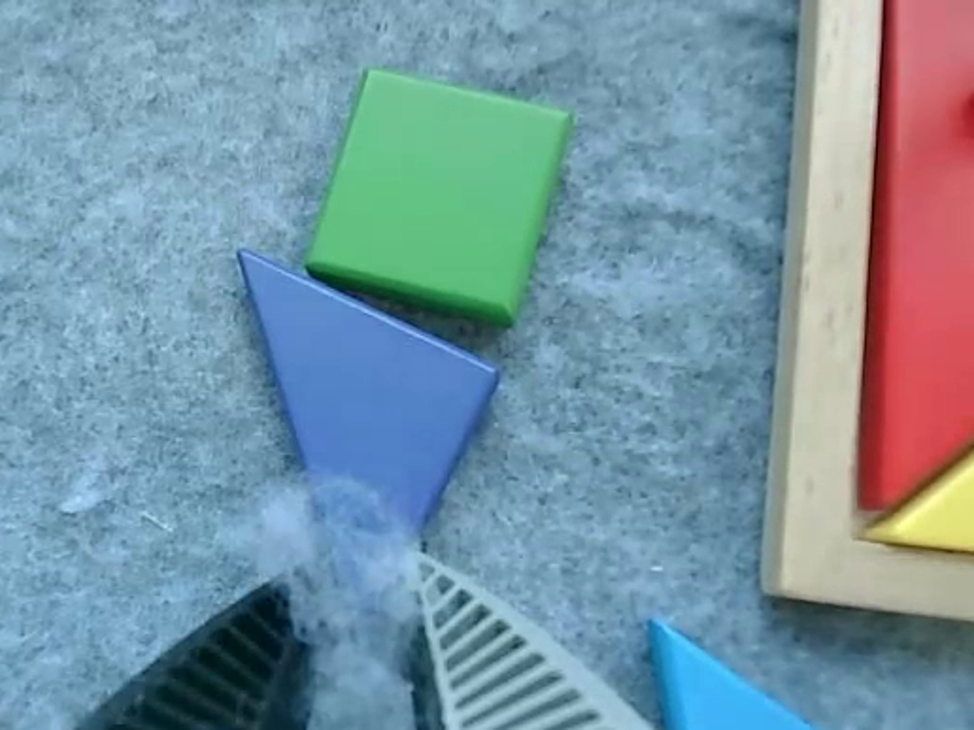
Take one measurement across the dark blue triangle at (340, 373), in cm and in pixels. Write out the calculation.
Actual span ~ 2.6 cm
Edge pixels: (299, 458), (373, 309)
Apparent span = sqrt((373 - 299)**2 + (458 - 309)**2) = 166 px
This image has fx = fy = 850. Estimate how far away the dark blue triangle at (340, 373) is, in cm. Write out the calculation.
Depth = focal length * actual span / apparent span = 850 * 2.6 / 166 = 13.3 cm
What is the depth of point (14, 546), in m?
0.14
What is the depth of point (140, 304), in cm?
14.5
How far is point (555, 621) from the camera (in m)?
0.13
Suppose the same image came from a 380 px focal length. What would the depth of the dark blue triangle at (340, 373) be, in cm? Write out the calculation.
Depth = focal length * actual span / apparent span = 380 * 2.6 / 166 = 6.0 cm
